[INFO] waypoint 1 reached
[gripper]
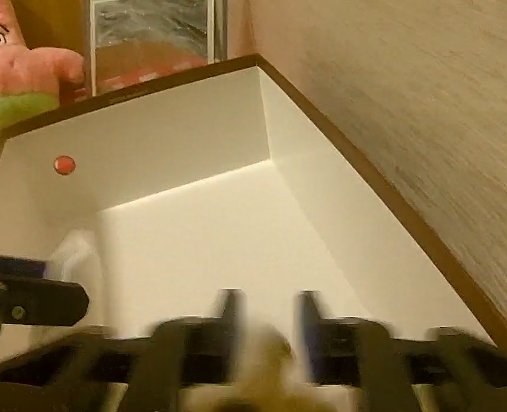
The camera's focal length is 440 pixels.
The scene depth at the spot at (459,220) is 222 millimetres.
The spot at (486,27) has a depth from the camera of 159 millimetres.
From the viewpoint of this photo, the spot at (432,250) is 190 millimetres away.
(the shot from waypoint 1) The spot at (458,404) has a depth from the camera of 63 millimetres.
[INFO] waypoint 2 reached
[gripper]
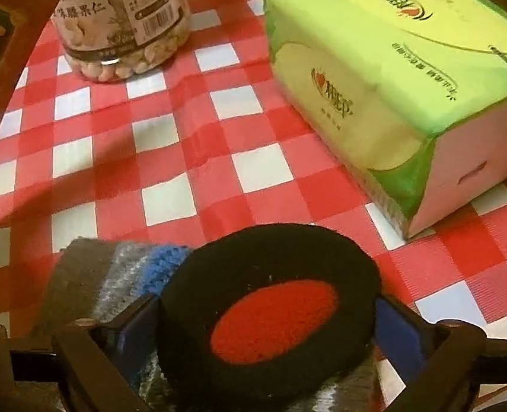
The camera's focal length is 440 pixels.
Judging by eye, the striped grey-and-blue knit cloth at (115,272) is 185 millimetres from the camera.
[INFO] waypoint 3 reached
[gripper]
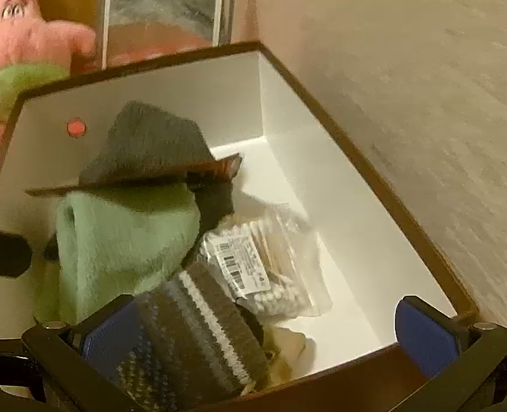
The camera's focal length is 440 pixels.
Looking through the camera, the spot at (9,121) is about 347 millimetres away.
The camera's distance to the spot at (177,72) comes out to 416 millimetres.
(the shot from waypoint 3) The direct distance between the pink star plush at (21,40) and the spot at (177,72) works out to 284 millimetres.
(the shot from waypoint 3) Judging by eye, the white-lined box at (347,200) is 290 millimetres from the camera.
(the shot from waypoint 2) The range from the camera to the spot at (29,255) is 219 millimetres.
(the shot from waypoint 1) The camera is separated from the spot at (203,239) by 377 millimetres.
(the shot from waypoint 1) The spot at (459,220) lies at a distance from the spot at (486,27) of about 106 millimetres.
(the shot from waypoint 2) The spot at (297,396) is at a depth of 130 millimetres.
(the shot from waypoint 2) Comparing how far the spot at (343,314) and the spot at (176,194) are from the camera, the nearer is the spot at (343,314).
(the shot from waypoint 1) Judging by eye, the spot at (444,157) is 222 millimetres from the camera.
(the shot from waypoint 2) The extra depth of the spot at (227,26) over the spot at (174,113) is 48 millimetres.
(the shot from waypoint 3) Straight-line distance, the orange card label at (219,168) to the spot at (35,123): 200 millimetres.
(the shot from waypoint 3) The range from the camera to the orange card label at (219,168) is 361 millimetres.
